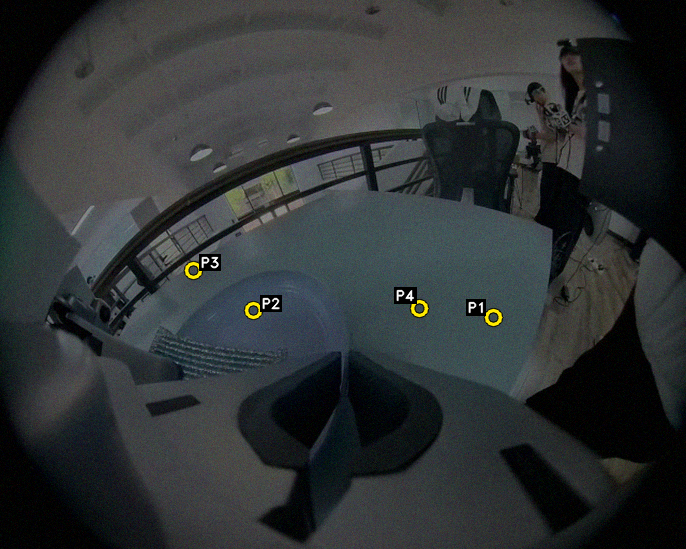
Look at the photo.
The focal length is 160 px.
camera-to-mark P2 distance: 0.198 m
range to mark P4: 0.168 m
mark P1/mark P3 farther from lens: mark P3
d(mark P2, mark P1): 0.284 m
